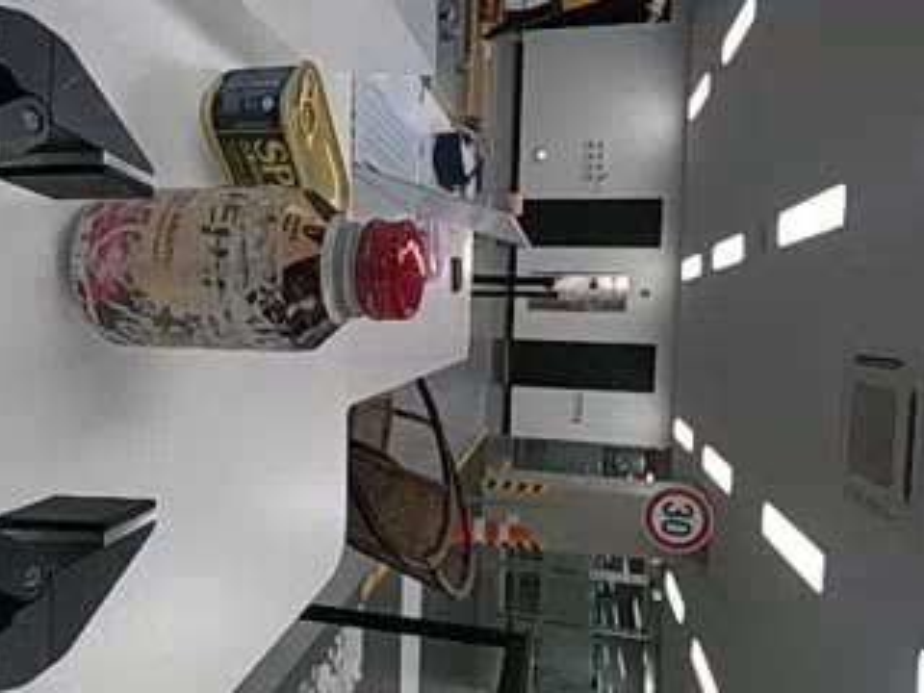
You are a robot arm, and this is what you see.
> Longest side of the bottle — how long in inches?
5.3 in
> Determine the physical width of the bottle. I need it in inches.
2.3 in
